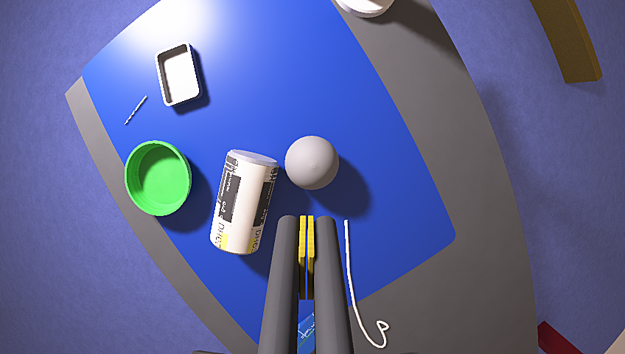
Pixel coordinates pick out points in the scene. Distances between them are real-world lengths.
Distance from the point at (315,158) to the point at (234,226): 12.4 centimeters
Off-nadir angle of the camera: 10°
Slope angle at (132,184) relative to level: 79°
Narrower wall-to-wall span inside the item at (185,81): 4.6 centimeters
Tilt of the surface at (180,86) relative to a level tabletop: 0°
